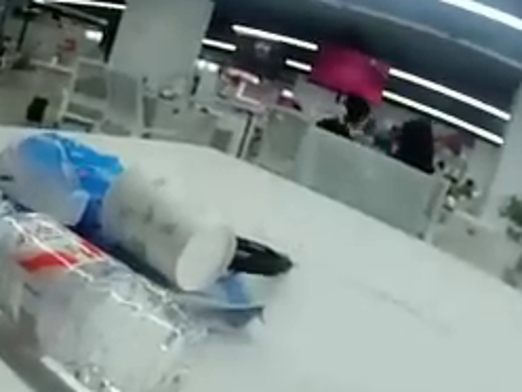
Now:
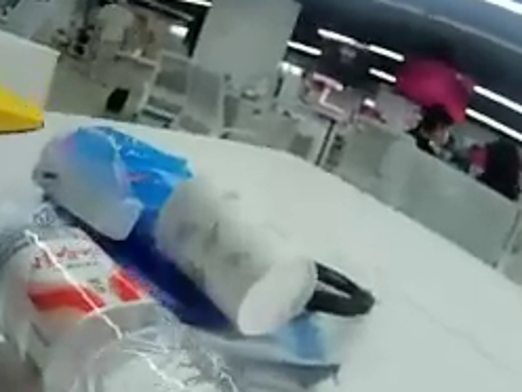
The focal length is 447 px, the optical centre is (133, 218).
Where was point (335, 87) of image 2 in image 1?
[252, 81]
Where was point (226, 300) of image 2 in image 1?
[164, 263]
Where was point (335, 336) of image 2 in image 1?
[259, 290]
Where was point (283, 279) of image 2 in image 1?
[206, 243]
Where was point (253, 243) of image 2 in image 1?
[180, 216]
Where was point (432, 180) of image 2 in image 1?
[352, 162]
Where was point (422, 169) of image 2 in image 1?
[340, 153]
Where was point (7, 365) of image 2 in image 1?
[3, 326]
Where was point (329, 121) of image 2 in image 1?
[247, 113]
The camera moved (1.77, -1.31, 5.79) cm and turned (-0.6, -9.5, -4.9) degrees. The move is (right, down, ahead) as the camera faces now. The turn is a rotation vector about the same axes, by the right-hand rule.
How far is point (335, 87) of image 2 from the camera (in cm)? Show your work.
Match in image 1: (252, 81)
Lens distortion: too large to triangulate
Depth by eye ≈ 391.0 cm
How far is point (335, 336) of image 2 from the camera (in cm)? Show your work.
Match in image 1: (259, 290)
Lens distortion: too large to triangulate
Depth by eye ≈ 30.6 cm
